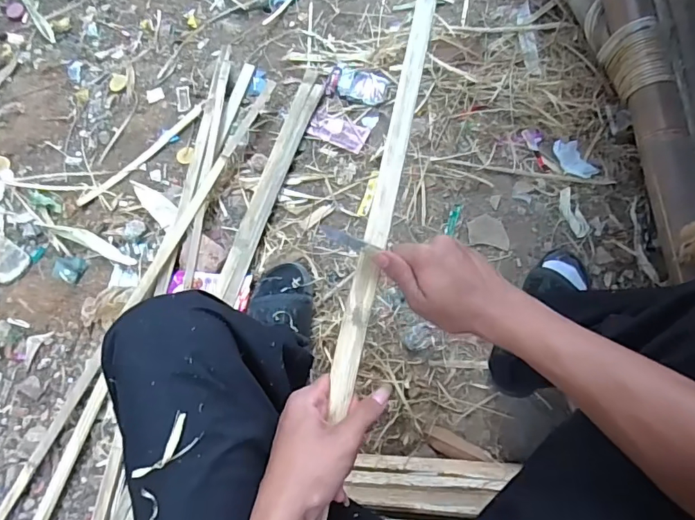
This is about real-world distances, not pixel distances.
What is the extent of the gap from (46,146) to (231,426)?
2.827 ft

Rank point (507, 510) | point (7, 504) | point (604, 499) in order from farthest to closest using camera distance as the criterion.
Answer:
1. point (7, 504)
2. point (507, 510)
3. point (604, 499)

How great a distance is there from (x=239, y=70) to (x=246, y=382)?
76.5cm

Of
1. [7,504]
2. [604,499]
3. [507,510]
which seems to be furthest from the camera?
[7,504]

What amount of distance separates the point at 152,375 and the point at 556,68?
0.905m

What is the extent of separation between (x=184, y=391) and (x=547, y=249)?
697 millimetres

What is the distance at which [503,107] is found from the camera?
92.1 cm

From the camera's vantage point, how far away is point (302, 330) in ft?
2.615

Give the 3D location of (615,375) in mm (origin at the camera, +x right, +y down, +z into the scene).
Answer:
(190, 82, 339)

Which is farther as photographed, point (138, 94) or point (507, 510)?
point (138, 94)

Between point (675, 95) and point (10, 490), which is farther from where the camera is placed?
point (10, 490)

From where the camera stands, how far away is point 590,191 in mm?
864

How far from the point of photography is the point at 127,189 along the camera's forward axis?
931mm

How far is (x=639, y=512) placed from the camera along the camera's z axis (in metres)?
0.338

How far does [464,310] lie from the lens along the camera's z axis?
407mm

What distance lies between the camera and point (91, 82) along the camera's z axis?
3.247 ft

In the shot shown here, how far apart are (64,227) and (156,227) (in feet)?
0.573

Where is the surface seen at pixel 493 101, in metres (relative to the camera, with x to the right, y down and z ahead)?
(0.280, -0.305, 0.924)

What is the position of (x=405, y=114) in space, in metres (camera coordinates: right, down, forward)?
(0.061, -0.153, 0.505)

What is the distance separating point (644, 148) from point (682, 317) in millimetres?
341

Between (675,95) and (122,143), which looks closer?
(675,95)

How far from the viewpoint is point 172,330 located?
0.370 m

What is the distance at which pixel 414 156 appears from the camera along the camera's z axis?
2.964ft
